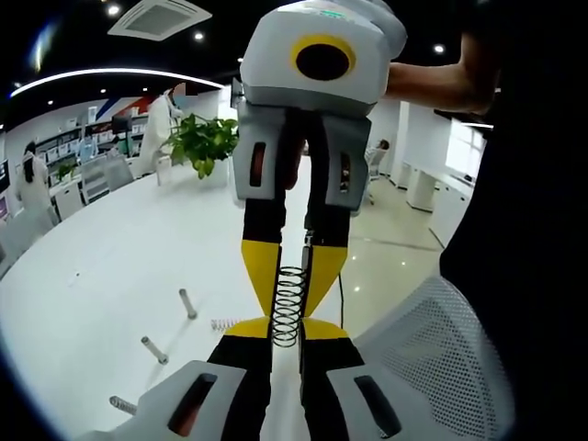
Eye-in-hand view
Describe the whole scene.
A gripper with black and yellow fingers holds a coil spring over a large white table, with a few small parts lying on the table. A leafy plant stands further back, and people in white coats are in the bright room behind. The ceiling is dark with small round lights and a long curved strip of light.
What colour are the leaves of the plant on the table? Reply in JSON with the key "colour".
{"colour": "green"}
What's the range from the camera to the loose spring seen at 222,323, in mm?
about 254 mm
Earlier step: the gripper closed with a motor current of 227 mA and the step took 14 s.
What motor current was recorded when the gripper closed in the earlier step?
227 mA
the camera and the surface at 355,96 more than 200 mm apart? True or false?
false
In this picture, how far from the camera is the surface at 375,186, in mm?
about 4112 mm
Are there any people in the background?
Yes, there are.
